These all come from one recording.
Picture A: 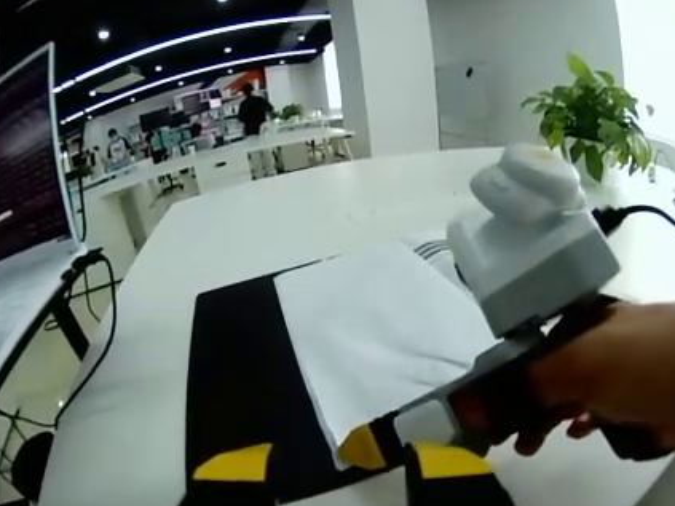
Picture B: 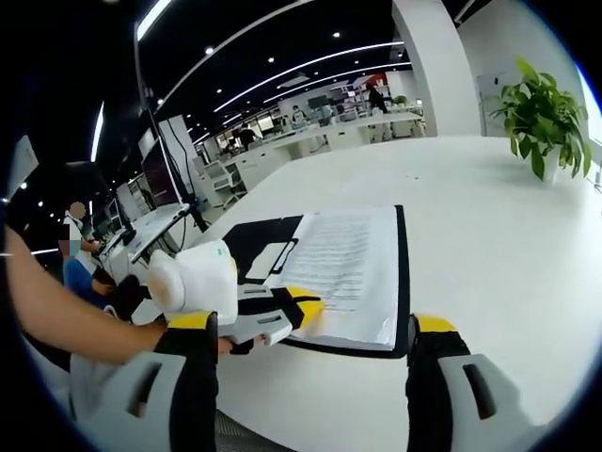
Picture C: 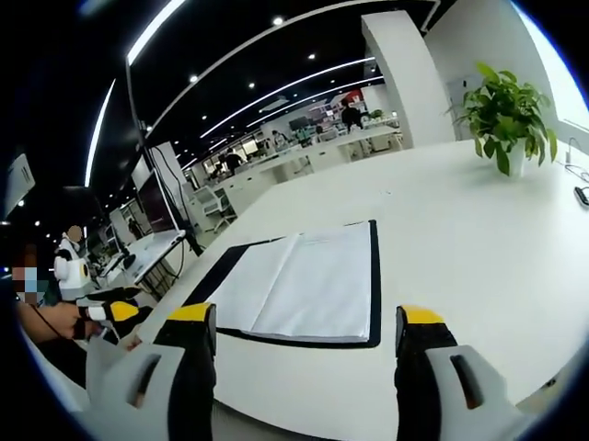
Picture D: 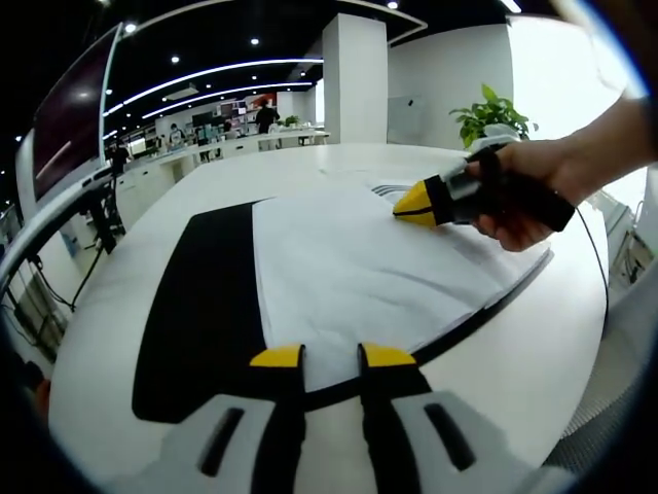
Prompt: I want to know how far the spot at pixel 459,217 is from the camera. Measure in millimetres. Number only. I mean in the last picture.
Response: 196

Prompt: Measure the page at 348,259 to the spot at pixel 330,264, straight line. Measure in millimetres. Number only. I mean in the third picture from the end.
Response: 29

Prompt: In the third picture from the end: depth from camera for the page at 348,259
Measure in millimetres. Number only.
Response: 302

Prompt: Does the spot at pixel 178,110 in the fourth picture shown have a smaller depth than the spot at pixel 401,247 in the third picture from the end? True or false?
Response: False

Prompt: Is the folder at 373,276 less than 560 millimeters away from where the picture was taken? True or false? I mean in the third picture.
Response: True

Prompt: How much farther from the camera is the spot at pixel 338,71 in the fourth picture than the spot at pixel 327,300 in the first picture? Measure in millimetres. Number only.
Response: 1737

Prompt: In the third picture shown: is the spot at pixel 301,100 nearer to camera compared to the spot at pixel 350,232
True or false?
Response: False

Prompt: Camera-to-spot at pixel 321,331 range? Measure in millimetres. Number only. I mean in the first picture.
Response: 330

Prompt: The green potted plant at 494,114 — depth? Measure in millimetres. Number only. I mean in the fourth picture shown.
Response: 564

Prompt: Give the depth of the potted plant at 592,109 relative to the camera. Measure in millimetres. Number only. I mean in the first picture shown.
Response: 658

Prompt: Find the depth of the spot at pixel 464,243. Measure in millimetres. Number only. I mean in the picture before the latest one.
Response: 264

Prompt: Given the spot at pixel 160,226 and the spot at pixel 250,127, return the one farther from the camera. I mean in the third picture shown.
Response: spot at pixel 250,127

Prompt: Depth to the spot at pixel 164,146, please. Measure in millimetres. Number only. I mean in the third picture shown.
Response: 3698

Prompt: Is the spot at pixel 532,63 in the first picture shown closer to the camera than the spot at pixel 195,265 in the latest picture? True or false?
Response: False

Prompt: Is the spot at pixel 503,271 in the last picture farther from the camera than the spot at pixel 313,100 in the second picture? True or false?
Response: False

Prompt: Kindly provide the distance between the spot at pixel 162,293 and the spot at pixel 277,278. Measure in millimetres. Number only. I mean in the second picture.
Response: 227

